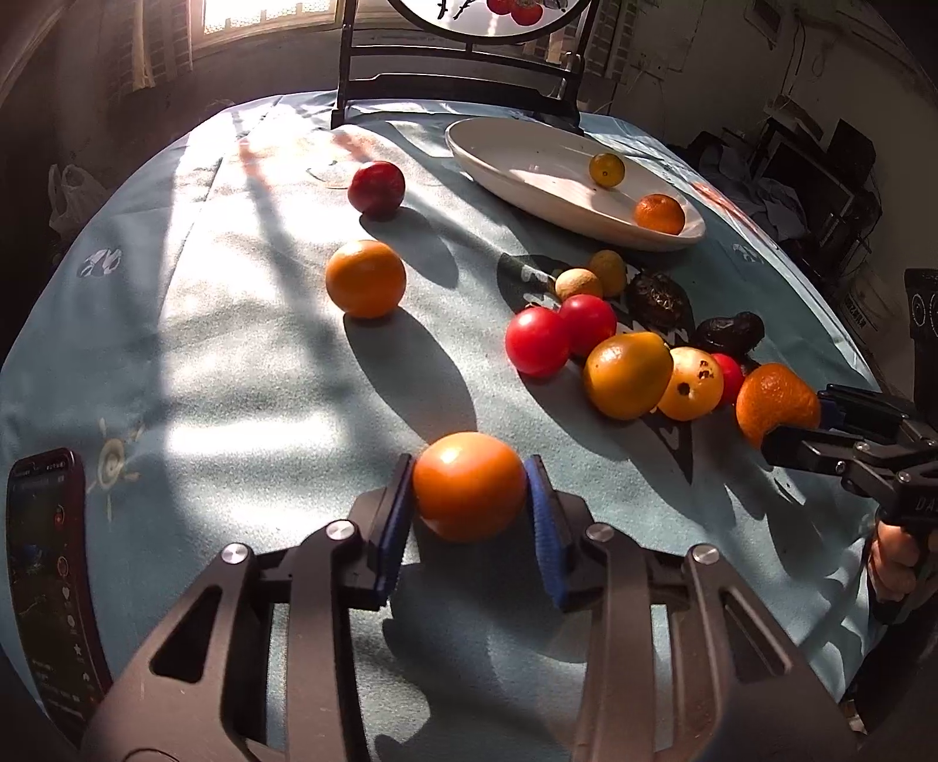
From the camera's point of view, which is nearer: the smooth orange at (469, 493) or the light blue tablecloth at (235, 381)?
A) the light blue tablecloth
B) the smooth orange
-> B
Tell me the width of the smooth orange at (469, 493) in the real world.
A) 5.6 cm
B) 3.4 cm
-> B
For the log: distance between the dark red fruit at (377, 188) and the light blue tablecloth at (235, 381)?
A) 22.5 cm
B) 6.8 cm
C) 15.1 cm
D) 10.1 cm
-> C
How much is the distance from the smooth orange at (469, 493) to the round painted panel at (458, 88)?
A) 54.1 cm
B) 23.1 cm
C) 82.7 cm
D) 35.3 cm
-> A
